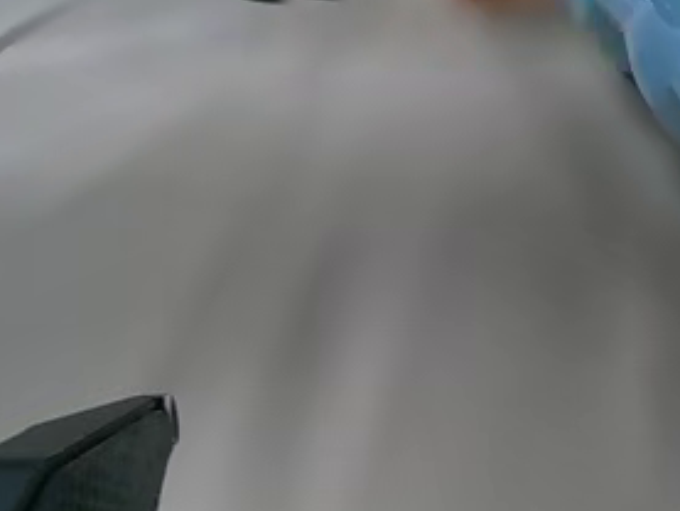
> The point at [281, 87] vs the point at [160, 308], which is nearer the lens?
The point at [160, 308] is closest.
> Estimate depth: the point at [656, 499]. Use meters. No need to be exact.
Somewhere near 0.18 metres.
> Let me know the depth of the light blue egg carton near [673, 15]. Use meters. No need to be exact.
Maybe 0.26 metres.
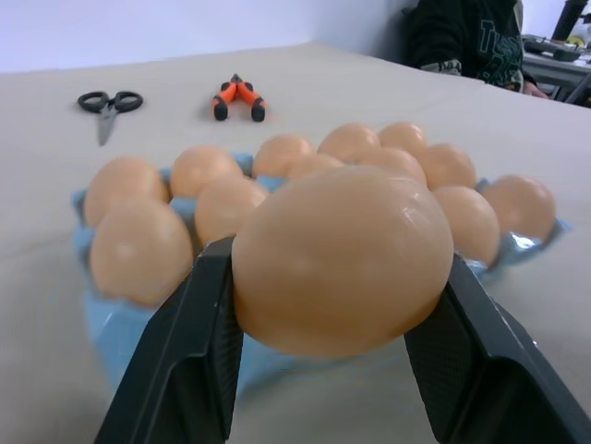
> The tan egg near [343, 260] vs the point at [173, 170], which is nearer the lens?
The tan egg near [343, 260] is closest.
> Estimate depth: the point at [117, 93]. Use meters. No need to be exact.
Somewhere near 0.40 metres.
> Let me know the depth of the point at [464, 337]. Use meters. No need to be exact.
Maybe 0.06 metres.
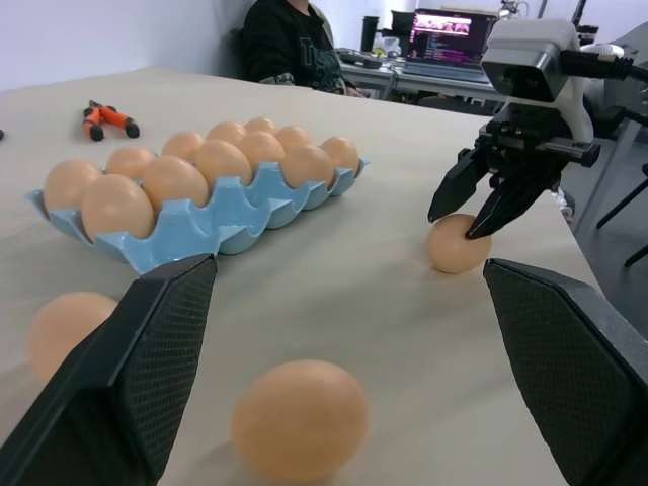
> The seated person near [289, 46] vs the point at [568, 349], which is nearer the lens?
The point at [568, 349] is closest.
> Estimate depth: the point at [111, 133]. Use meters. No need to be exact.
Somewhere near 0.48 metres.
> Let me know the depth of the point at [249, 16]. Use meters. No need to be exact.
Maybe 1.11 metres.
